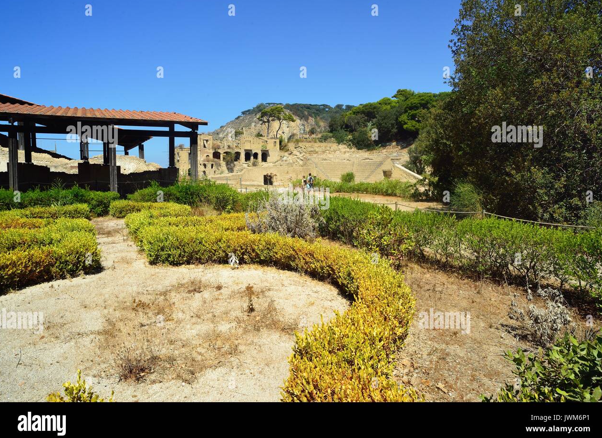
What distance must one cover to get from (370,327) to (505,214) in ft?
33.8

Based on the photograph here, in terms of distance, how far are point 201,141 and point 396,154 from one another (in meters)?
24.9

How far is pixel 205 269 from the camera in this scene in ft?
23.3

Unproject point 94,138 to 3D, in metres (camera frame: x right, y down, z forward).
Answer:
(-8.90, -3.46, 15.81)

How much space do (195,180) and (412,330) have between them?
43.6ft

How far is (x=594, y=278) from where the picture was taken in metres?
5.02

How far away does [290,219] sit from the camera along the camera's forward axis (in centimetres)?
864

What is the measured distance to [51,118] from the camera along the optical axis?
1465 cm

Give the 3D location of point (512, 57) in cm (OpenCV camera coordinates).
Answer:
(646, -494, 1109)

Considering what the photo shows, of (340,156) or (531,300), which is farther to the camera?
(340,156)

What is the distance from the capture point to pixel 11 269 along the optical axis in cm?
566

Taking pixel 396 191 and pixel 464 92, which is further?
pixel 396 191

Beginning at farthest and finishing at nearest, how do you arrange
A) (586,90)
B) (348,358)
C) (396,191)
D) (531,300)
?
(396,191)
(586,90)
(531,300)
(348,358)

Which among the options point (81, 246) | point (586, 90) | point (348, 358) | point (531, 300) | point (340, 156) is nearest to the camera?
point (348, 358)

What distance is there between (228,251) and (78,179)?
43.5 feet

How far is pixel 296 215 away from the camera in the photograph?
28.7ft

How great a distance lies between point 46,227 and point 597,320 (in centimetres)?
1027

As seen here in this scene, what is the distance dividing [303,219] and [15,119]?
12.9 metres

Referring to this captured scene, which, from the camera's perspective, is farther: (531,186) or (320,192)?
(320,192)

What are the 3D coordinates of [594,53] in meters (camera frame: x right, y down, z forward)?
(8.00, -4.51, 9.87)

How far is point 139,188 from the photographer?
55.3ft

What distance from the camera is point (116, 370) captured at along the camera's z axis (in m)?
3.52

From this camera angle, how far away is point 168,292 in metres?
5.75
